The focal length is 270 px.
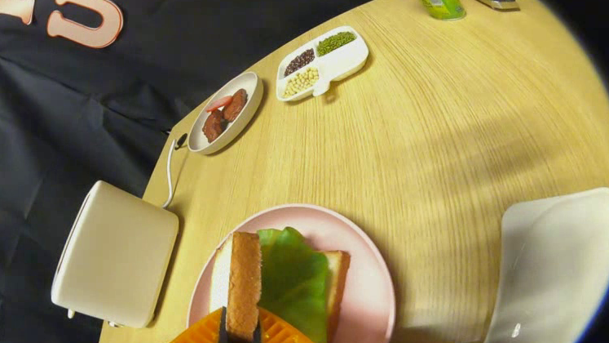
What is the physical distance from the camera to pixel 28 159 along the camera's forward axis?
0.589 meters

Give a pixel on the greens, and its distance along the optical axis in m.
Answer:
[294,282], 0.167 m

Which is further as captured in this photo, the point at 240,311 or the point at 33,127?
the point at 33,127

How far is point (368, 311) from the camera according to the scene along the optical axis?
0.148 metres

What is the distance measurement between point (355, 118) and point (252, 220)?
6.39 inches

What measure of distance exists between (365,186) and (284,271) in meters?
0.106

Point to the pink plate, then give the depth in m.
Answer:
(376, 290), 0.153 m

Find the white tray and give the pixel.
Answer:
[556,272]

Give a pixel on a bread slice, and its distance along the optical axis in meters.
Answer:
(244,282), 0.119 meters

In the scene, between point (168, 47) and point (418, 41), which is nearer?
point (418, 41)

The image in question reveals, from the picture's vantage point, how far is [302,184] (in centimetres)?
27.7

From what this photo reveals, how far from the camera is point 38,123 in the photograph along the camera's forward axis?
2.230 ft

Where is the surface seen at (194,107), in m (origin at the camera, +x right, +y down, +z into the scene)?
(-0.431, -0.311, 0.999)

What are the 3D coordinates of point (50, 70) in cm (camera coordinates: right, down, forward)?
(-99.7, -55.5, 66.4)

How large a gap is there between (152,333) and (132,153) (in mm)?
921

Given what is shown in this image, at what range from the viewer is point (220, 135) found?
0.440 metres

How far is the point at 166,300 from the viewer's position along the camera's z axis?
0.298 m

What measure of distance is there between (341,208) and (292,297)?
98mm

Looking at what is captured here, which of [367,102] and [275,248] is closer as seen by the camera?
[275,248]

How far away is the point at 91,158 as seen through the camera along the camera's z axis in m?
0.843

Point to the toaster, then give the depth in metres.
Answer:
(115, 253), 0.270 metres

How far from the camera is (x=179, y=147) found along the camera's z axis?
626 mm
